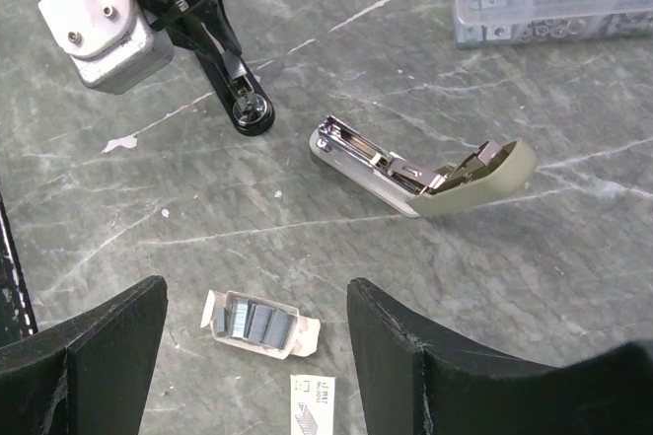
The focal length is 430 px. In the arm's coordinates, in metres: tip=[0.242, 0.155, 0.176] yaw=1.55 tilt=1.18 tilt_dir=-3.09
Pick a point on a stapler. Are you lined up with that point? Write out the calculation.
Stapler: pixel (428, 192)
Where the gripper would land if lowered straight down: (304, 329)
Gap right in the picture ≈ 0.087 m
Gap up in the picture ≈ 0.083 m
Picture right, in the arm's axes = (cos(yaw), sin(yaw)) = (cos(1.55), sin(1.55)) = (0.021, 1.000)
Picture up, in the arm's axes = (-sin(yaw), cos(yaw)) = (-1.000, 0.021)
Move = gap right * picture right + gap up * picture up = 0.087 * (0.021, 1.000) + 0.083 * (-1.000, 0.021) = (-0.081, 0.089) m
New position = tip + move = (0.242, 0.155) + (-0.081, 0.089) = (0.161, 0.244) m
Distance to move = sqrt((-0.081)^2 + 0.089^2) = 0.120 m
Lined up (within 0.02 m)? 0.120 >= 0.02, so no
